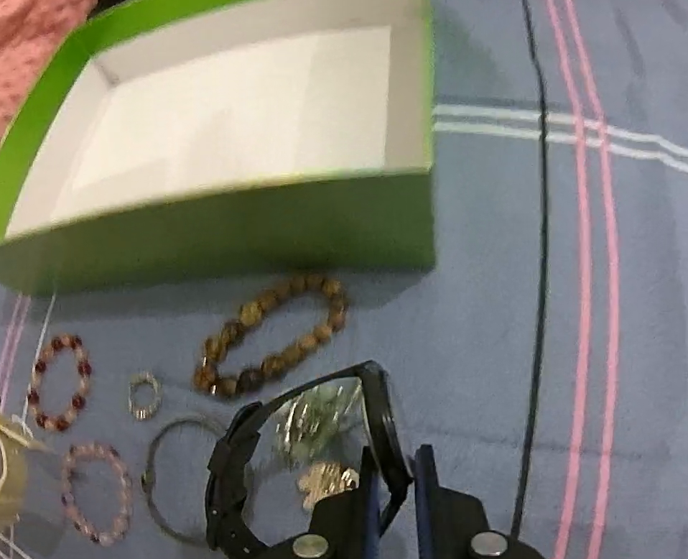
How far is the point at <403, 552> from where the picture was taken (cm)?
15.3
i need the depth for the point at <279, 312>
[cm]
20.7
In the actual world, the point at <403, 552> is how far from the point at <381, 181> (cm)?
14.2
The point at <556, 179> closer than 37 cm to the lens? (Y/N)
Y
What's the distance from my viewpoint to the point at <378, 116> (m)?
0.243
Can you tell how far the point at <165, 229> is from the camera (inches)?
6.9
